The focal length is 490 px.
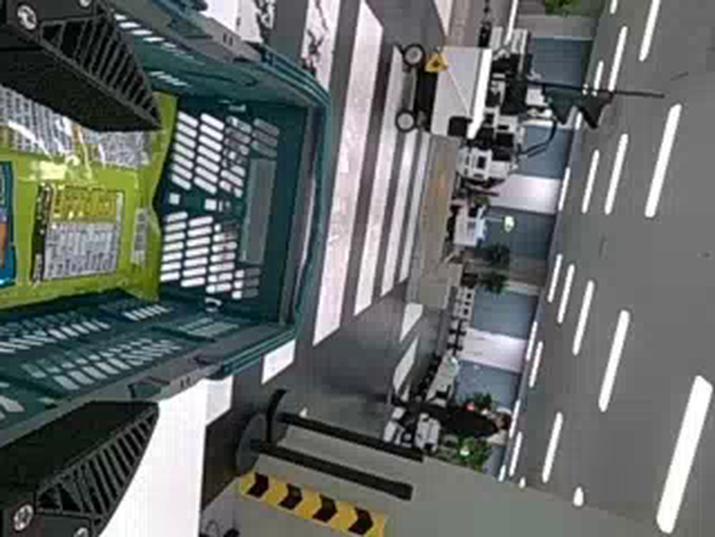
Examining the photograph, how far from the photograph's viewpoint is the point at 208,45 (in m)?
0.25

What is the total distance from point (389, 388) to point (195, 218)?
264.15 inches

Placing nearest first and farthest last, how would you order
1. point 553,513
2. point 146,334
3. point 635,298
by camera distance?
1. point 146,334
2. point 553,513
3. point 635,298

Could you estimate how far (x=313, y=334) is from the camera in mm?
3262

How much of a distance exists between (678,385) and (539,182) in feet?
32.86

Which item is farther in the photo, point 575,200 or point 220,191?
point 575,200

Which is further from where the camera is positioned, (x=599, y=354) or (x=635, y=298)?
(x=599, y=354)

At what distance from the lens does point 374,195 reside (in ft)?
13.42

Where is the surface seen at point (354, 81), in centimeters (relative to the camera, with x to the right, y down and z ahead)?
(-2.6, -119.3, 308.6)

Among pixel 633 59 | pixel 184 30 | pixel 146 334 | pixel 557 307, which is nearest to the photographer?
pixel 184 30

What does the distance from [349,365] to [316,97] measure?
163.29 inches

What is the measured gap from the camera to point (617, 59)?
914.3cm

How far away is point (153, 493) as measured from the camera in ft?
1.71

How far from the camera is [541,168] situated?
43.192ft

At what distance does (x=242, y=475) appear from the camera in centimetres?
250.5

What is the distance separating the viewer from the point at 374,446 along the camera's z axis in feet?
8.85

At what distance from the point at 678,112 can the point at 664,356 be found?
2783 mm

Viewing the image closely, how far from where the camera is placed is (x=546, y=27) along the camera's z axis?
12225 millimetres

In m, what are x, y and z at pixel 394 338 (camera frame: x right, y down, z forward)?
(0.469, 0.920, 6.364)

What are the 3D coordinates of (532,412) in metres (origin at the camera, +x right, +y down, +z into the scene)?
(3.841, 3.179, 10.795)

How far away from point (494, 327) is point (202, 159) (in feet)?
47.83

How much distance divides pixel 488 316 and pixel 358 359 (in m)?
10.43
